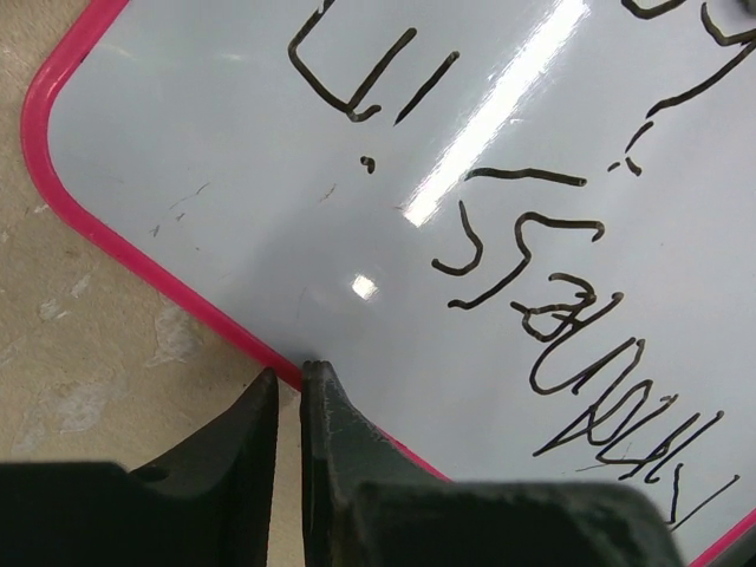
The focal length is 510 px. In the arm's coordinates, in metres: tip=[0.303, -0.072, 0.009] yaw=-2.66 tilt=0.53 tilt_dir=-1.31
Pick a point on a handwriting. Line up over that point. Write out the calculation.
Handwriting: pixel (440, 266)
Where the gripper would land: (296, 366)
Offset right in the picture ≈ 0.043 m
Offset up in the picture ≈ 0.030 m
Picture right, in the arm's axes = (cos(yaw), sin(yaw)) = (cos(-2.66), sin(-2.66)) = (-0.886, -0.463)
Picture up, in the arm's axes = (-sin(yaw), cos(yaw)) = (0.463, -0.886)
Move = offset right * picture right + offset up * picture up = 0.043 * (-0.886, -0.463) + 0.030 * (0.463, -0.886) = (-0.024, -0.046) m
Target = tip + move = (0.303, -0.072) + (-0.024, -0.046) = (0.279, -0.118) m
Distance to move = sqrt((-0.024)^2 + (-0.046)^2) = 0.052 m
Already lined up (within 0.02 m)? 0.052 >= 0.02, so no
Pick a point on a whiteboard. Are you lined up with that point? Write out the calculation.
Whiteboard: pixel (468, 197)
Where the gripper would land: (296, 366)
Offset right in the picture ≈ 0.048 m
Offset up in the picture ≈ 0.049 m
Picture right, in the arm's axes = (cos(yaw), sin(yaw)) = (cos(-2.66), sin(-2.66)) = (-0.886, -0.463)
Picture up, in the arm's axes = (-sin(yaw), cos(yaw)) = (0.463, -0.886)
Move = offset right * picture right + offset up * picture up = 0.048 * (-0.886, -0.463) + 0.049 * (0.463, -0.886) = (-0.020, -0.066) m
Target = tip + move = (0.303, -0.072) + (-0.020, -0.066) = (0.283, -0.138) m
Distance to move = sqrt((-0.020)^2 + (-0.066)^2) = 0.069 m
Lined up (within 0.02 m)? 0.069 >= 0.02, so no
